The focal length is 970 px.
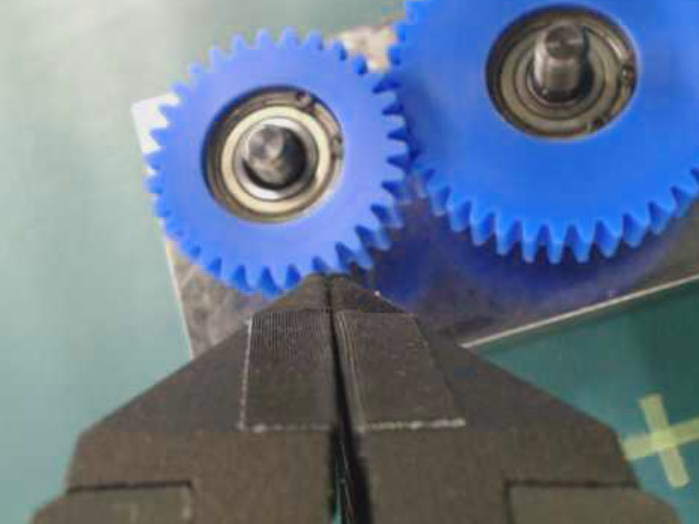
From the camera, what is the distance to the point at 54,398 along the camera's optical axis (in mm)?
295

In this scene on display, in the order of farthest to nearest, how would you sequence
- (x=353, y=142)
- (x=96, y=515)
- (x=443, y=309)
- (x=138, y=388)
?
(x=138, y=388) > (x=443, y=309) > (x=353, y=142) > (x=96, y=515)

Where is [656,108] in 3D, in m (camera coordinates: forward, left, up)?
(0.219, -0.068, 0.034)

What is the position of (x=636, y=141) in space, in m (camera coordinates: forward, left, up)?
(0.218, -0.063, 0.027)

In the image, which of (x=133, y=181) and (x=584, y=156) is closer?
(x=584, y=156)

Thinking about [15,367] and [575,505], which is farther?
[15,367]

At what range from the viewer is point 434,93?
23.0cm

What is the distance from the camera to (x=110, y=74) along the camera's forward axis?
0.316m

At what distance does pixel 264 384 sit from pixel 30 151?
235 mm

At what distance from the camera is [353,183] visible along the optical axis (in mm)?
217

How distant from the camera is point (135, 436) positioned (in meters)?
0.092

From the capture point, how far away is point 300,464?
0.291 ft

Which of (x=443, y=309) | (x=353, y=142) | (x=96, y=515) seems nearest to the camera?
(x=96, y=515)

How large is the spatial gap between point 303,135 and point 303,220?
2.1cm

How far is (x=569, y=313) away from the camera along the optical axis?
250mm

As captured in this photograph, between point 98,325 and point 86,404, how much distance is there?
0.025 meters

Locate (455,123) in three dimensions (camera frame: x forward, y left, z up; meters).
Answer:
(0.227, -0.025, 0.032)

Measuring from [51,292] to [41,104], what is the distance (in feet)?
0.212

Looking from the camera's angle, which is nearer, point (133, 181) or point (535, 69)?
point (535, 69)

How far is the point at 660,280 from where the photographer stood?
0.812 ft

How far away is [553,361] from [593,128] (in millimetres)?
74

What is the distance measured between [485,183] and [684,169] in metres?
0.042

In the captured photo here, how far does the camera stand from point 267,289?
0.221m
